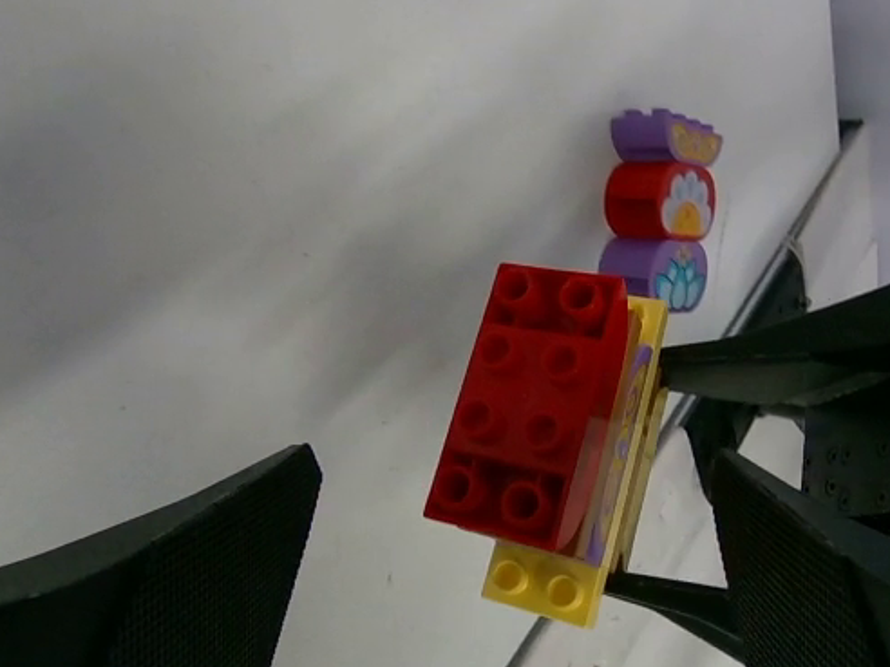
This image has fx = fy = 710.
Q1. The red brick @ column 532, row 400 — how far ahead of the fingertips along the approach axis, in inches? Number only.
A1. 0.6

